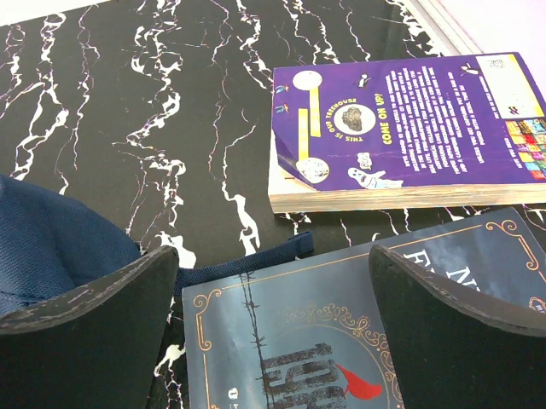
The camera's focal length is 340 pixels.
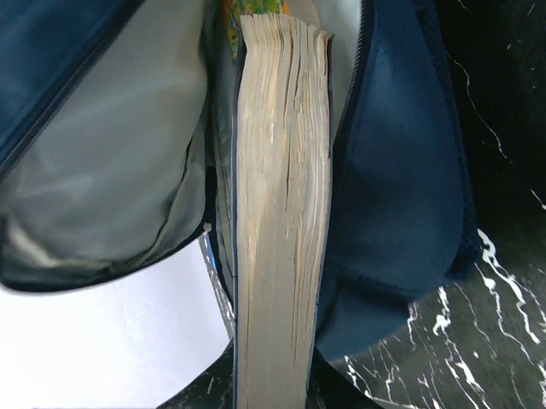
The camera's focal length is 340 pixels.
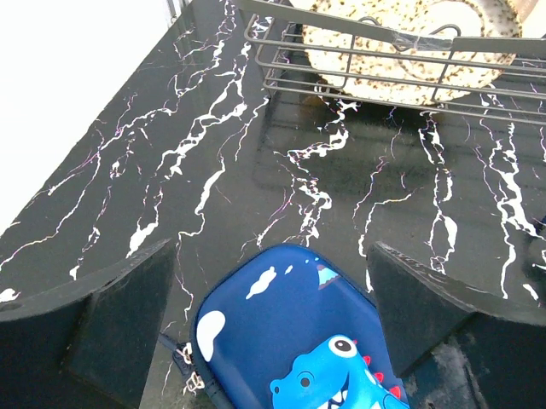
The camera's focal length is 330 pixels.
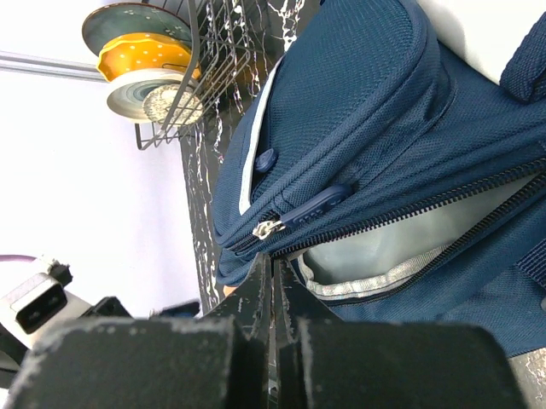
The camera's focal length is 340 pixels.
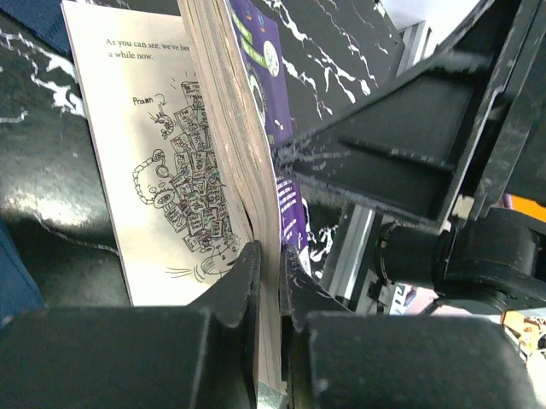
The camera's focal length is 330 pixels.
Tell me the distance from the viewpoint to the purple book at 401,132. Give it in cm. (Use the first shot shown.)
23.4

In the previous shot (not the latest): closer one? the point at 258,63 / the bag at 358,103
bag at 358,103

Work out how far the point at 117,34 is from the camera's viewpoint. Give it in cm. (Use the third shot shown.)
37.3

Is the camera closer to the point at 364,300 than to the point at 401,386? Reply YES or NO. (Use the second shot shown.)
YES

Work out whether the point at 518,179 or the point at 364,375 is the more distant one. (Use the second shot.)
point at 364,375

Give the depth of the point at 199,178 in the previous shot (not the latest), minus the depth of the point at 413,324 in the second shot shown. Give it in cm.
44.9

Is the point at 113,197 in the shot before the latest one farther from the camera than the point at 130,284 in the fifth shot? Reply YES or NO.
YES

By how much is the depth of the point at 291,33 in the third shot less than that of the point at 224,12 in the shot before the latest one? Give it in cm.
20.1

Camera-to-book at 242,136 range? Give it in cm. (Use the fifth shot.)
13.5

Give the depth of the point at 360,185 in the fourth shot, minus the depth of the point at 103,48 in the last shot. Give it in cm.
-4.7

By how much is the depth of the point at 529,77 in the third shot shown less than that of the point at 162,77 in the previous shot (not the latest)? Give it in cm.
22.0

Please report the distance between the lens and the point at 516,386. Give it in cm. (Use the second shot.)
24.2

